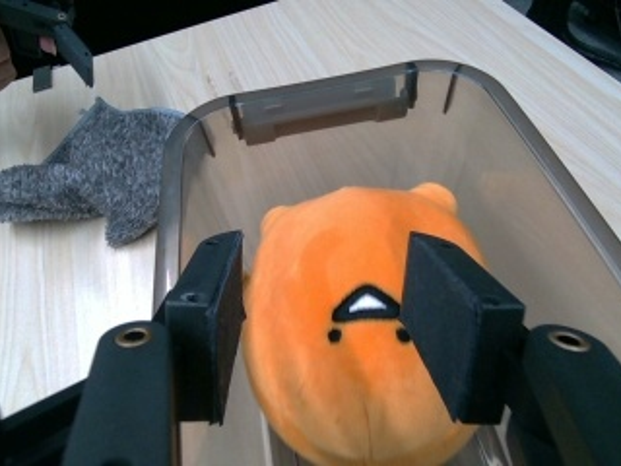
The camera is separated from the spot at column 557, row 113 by 37.6 cm.
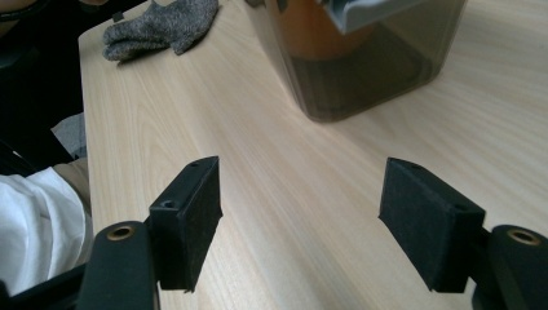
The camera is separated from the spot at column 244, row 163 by 23.2 cm.
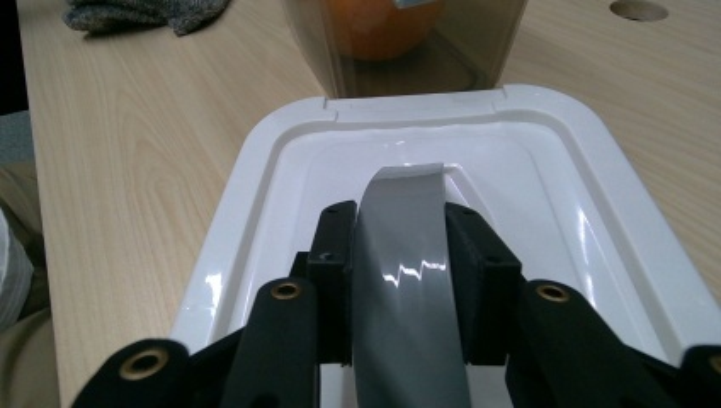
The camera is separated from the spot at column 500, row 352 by 7.3 cm.
